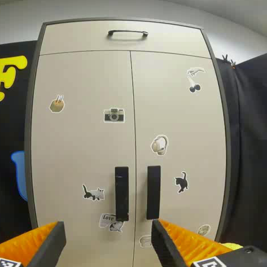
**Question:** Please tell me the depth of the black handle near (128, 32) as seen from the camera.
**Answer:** Depth: 46.7 centimeters.

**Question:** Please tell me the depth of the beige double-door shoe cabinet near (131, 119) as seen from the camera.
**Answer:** Depth: 43.4 centimeters.

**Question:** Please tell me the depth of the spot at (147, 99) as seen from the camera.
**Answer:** Depth: 44.5 centimeters.

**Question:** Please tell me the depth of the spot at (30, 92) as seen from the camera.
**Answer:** Depth: 39.9 centimeters.

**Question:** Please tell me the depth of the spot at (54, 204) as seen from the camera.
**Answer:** Depth: 38.3 centimeters.

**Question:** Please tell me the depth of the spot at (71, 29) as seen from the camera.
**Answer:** Depth: 44.5 centimeters.

